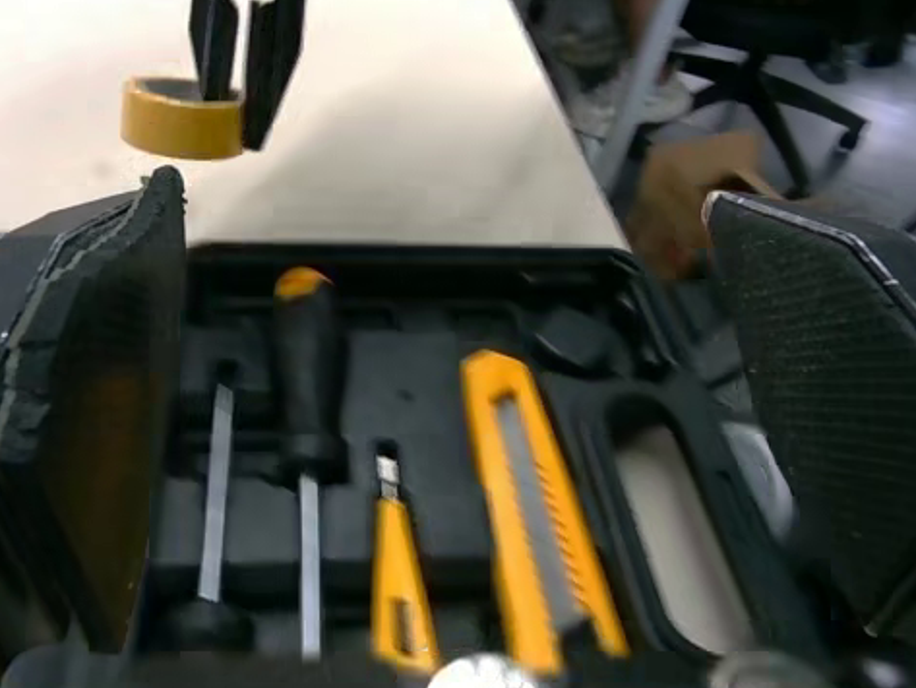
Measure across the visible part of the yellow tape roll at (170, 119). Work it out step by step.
Actual span: about 4.0 cm
Opposite edges: (122, 119), (241, 119)
Apparent span = 241 - 122 = 119 px
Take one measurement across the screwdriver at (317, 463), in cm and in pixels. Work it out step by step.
Actual span: about 2.0 cm
Opposite edges: (283, 464), (345, 463)
Apparent span = sqrt((345 - 283)^2 + (464 - 463)^2) = 62 px
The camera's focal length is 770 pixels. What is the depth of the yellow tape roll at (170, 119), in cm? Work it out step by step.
Depth = focal length * actual span / apparent span = 770 * 4.0 / 119 = 25.9 cm
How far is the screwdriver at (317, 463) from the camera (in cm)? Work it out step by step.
Depth = focal length * actual span / apparent span = 770 * 2.0 / 62 = 24.8 cm
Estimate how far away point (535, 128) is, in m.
0.464
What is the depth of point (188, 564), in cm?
21.3
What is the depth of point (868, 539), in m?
0.068
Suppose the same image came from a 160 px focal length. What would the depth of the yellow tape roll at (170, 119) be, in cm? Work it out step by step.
Depth = focal length * actual span / apparent span = 160 * 4.0 / 119 = 5.4 cm
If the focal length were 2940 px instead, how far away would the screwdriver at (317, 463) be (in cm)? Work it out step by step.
Depth = focal length * actual span / apparent span = 2940 * 2.0 / 62 = 94.8 cm
